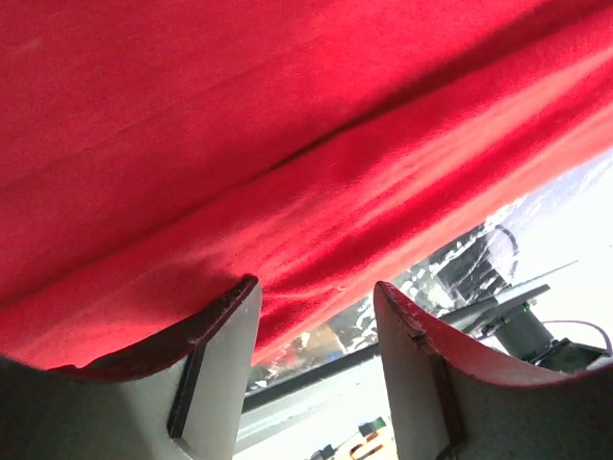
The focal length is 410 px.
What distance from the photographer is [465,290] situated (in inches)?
15.07

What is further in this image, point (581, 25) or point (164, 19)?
point (581, 25)

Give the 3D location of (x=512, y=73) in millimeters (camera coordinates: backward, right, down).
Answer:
(-120, 62, -47)

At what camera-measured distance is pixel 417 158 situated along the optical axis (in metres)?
0.13

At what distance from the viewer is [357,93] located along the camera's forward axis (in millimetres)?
106

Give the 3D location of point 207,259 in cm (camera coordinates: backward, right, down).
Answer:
(-12.0, -2.9, 0.9)

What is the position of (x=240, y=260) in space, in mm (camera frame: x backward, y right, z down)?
(-129, -21, 10)

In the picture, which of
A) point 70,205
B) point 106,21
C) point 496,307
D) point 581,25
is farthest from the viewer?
point 496,307

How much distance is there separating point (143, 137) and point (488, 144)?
119 mm

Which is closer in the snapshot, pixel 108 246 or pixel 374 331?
pixel 108 246

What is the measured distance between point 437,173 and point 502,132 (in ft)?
0.09

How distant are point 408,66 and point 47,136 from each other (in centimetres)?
8.6

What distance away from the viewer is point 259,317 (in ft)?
0.53

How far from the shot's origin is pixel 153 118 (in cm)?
8.5

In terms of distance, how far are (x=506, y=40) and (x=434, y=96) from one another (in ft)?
0.08

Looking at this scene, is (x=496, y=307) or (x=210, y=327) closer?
(x=210, y=327)

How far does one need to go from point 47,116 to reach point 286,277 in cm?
9.2

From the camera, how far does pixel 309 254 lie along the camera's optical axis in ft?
0.47

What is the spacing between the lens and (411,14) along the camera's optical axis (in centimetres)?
9.6

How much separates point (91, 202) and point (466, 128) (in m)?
0.11

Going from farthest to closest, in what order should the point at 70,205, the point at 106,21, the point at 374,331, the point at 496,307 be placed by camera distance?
1. the point at 496,307
2. the point at 374,331
3. the point at 70,205
4. the point at 106,21

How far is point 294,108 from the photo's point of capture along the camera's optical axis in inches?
3.94

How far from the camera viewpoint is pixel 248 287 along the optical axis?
13.0 cm
